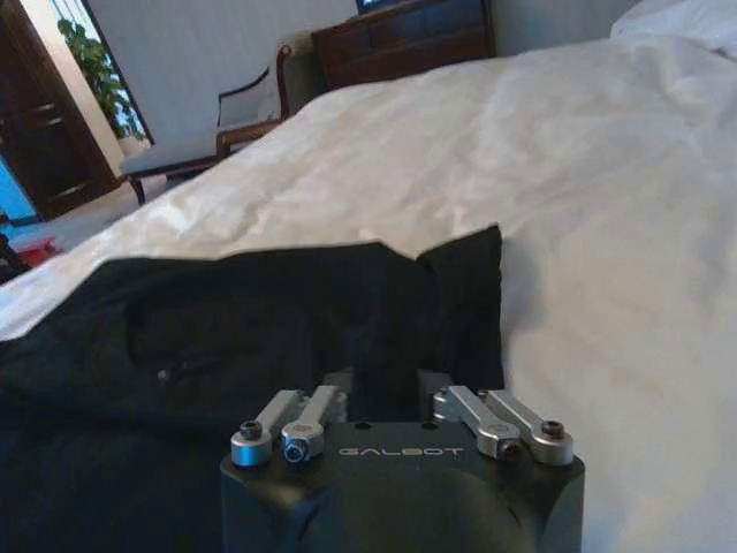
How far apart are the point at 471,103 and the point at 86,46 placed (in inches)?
206.05

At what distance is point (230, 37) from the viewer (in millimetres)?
3637

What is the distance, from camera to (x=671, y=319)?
0.273m

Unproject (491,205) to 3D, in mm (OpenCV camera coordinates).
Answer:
(136, -80, 483)

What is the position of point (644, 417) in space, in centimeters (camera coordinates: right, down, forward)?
(14.4, 7.0, 22.9)

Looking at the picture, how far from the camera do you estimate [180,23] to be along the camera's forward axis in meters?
3.698

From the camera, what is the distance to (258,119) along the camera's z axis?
3429 millimetres

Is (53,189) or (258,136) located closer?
(258,136)

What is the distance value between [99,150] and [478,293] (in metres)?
5.399

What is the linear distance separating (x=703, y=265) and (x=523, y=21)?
3348 millimetres

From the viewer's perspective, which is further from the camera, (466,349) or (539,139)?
(539,139)

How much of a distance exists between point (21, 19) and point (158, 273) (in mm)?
5173

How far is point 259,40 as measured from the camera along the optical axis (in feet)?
11.775

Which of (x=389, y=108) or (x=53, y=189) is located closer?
(x=389, y=108)

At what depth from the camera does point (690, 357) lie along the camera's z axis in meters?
0.249

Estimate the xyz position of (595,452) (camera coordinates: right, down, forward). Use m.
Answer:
(0.116, 0.086, 0.223)

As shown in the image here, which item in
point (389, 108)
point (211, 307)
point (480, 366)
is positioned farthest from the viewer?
point (389, 108)

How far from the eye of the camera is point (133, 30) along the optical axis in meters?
3.844

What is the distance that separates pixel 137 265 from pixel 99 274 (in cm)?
4.5

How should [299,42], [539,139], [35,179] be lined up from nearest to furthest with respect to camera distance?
[539,139] < [299,42] < [35,179]

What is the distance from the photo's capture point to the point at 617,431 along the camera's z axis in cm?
22.8

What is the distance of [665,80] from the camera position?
0.698 meters

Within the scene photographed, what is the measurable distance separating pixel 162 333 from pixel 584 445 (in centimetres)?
32.7
